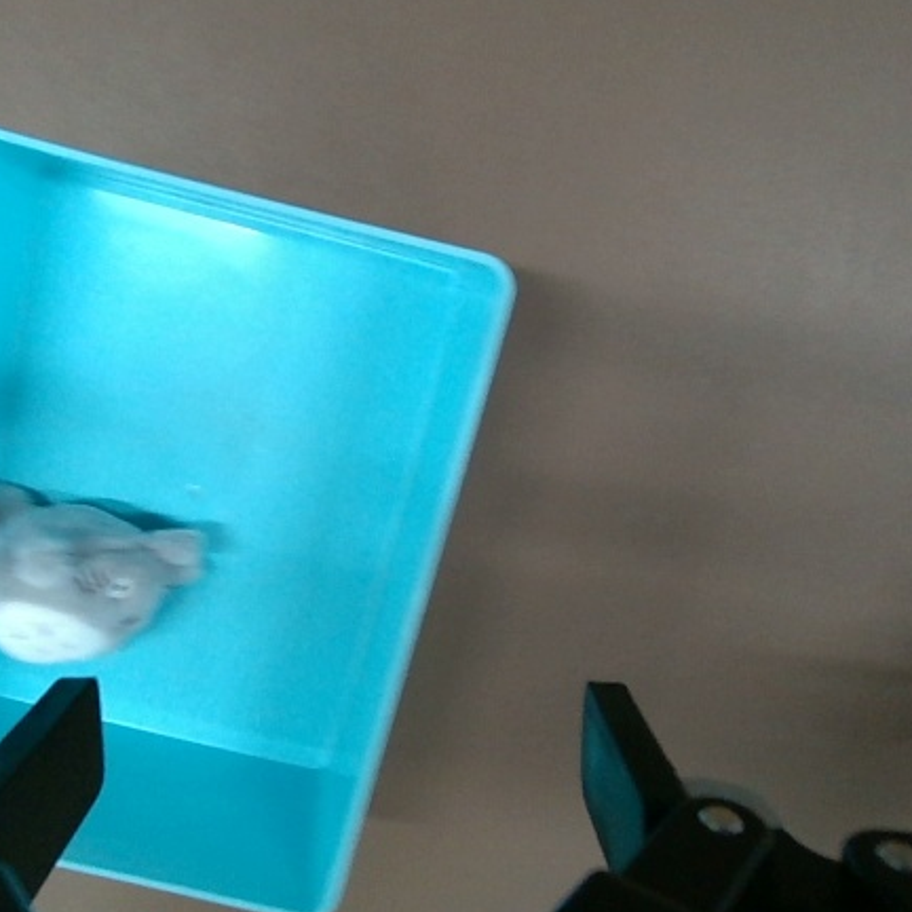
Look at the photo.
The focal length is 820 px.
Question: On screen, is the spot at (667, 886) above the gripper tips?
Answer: No.

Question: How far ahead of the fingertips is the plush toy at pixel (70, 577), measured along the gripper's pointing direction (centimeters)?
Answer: Projected onto the approach axis, the distance from the fingertips to the plush toy at pixel (70, 577) comes to 21.6 centimetres.

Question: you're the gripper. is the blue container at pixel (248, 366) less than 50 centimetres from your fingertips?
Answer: Yes.

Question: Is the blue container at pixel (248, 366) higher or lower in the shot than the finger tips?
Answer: The blue container at pixel (248, 366) is higher in the shot.

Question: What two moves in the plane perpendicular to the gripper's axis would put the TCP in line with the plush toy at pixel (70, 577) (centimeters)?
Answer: To line the gripper up with the plush toy at pixel (70, 577) in its own frame, it should move 14.1 centimetres to the left and 3.1 centimetres down.

